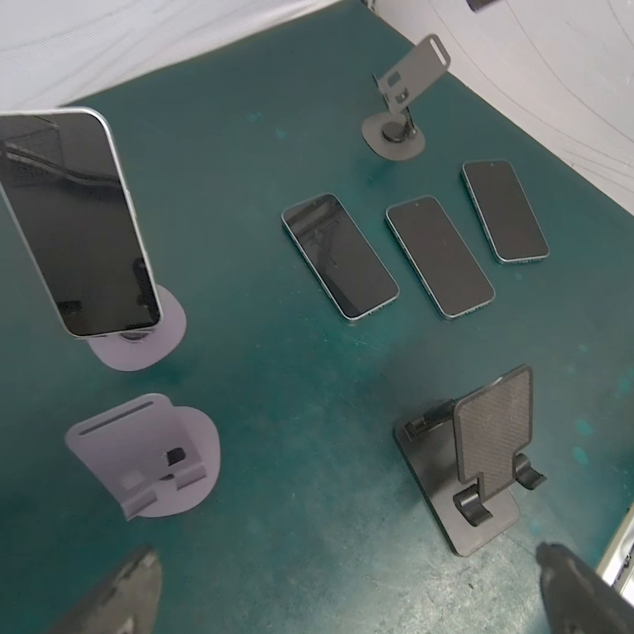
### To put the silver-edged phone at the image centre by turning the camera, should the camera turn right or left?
left

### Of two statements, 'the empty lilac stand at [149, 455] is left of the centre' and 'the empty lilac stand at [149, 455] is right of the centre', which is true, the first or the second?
the first

